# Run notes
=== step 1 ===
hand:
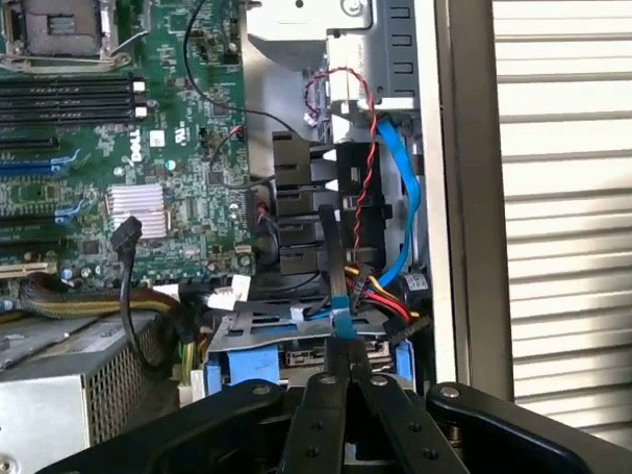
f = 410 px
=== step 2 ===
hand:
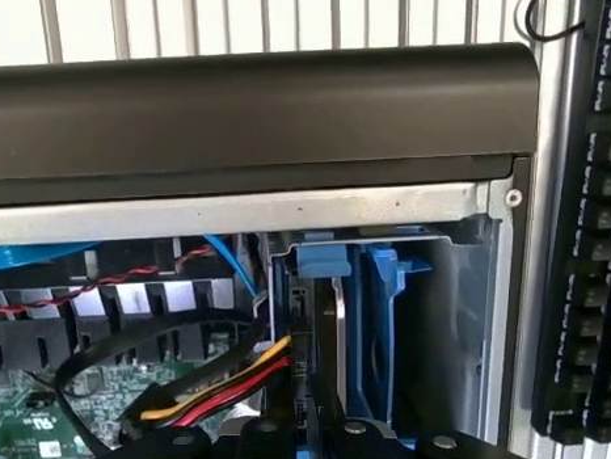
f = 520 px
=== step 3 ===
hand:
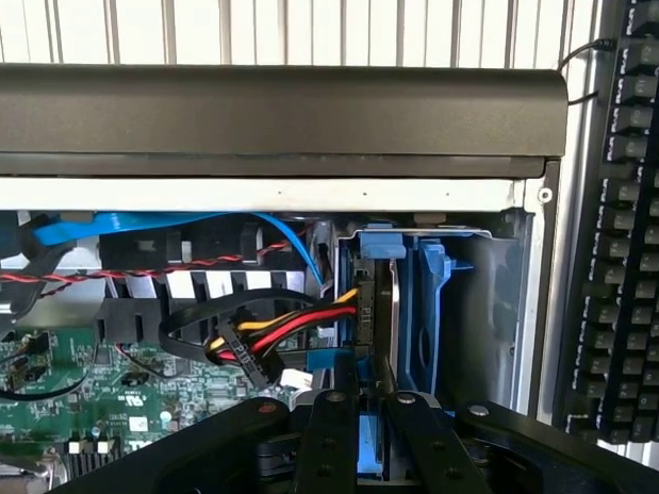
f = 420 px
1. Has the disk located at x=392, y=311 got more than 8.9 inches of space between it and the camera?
nope
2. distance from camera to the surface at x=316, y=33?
Looks like 11.8 inches.
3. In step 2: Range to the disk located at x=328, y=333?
Estimated at 7.0 inches.
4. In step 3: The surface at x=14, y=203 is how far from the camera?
Approximately 5.5 inches.
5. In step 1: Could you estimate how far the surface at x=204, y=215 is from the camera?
It's about 14.0 inches away.
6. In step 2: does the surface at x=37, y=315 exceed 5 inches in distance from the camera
yep
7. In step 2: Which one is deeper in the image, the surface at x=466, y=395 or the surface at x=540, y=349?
The farther one is the surface at x=540, y=349.
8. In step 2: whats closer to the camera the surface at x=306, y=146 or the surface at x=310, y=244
Should be the surface at x=306, y=146.
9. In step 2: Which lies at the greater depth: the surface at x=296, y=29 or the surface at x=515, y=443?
The farther one is the surface at x=515, y=443.
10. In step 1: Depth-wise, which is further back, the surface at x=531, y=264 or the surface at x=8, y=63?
The surface at x=531, y=264 is the more distant one.
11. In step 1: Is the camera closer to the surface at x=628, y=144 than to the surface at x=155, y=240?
nope
